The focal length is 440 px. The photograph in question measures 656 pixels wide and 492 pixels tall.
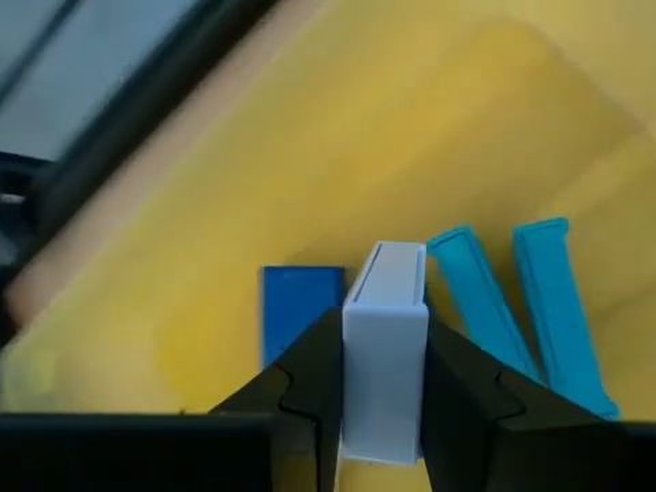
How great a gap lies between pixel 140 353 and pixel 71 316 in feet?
0.189

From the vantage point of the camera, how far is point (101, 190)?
0.243 meters

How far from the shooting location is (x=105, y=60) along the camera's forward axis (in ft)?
4.442

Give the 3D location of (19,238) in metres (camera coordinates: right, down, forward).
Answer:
(-0.161, -0.004, 0.230)

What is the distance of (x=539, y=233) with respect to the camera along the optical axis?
5.32 inches

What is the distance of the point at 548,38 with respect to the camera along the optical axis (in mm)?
167

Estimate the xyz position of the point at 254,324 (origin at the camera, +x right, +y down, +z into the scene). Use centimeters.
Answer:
(-3.4, 3.7, 20.9)

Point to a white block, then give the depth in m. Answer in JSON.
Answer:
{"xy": [384, 342], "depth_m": 0.083}

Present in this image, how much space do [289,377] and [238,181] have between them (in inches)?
6.20

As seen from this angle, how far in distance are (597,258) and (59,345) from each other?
217 mm

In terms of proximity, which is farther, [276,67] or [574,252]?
[276,67]

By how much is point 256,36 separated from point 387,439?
0.192m

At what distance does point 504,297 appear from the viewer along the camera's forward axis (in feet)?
0.559

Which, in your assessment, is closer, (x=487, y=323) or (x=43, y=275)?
(x=487, y=323)

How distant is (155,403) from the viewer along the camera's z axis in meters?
0.226

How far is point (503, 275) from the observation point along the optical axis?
17.1 cm

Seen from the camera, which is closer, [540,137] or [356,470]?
[540,137]

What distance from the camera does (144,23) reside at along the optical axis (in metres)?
1.230
